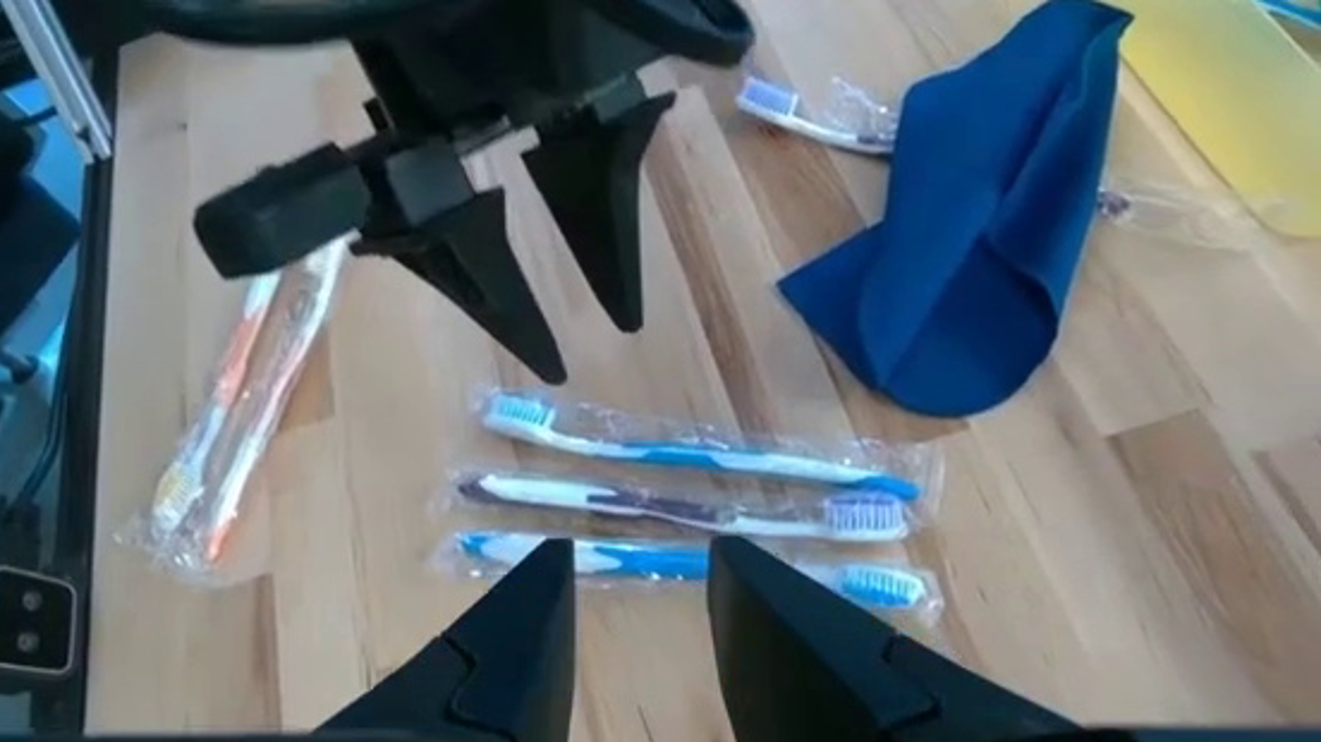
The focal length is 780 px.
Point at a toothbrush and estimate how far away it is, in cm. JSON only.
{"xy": [860, 515], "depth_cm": 29.9}
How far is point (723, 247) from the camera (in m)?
0.37
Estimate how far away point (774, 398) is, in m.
0.34
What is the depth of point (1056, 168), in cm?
32.4
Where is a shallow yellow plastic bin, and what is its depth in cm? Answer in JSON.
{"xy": [1238, 75], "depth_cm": 30.6}
